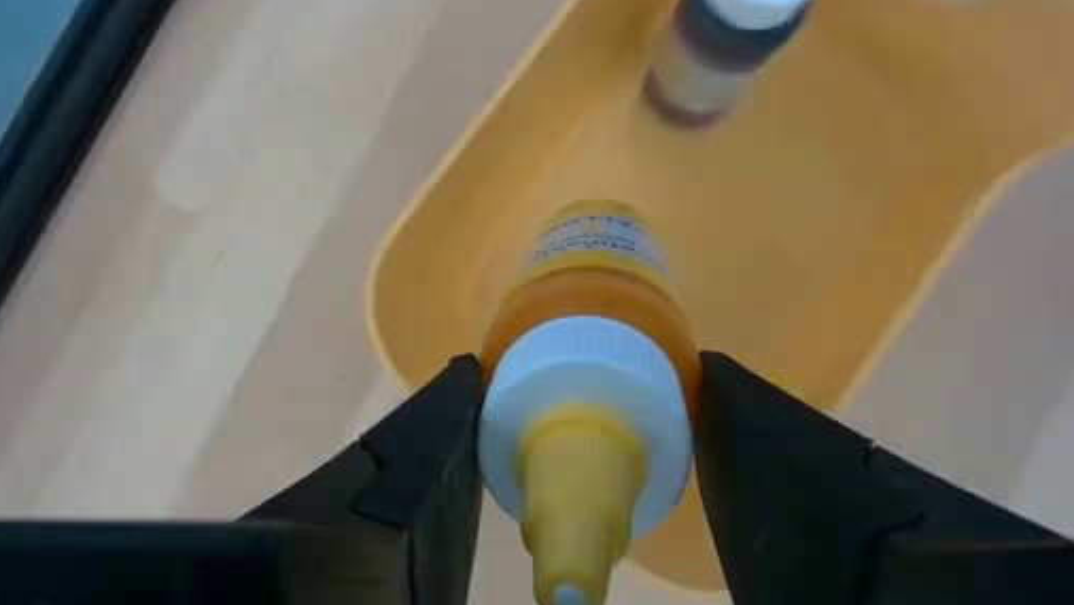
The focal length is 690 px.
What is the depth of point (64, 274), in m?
0.27
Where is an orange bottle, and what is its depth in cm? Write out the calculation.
Pixel: (591, 364)
Edges: (485, 408), (691, 413)
Span in the image = √((691 − 485)² + (413 − 408)²) = 206 px
Physical span ≈ 2.6 cm
Distance = focal length × physical span ÷ span in the image = 690 × 2.6 ÷ 206 = 8.7 cm
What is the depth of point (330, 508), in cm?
6.0
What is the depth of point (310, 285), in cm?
26.8
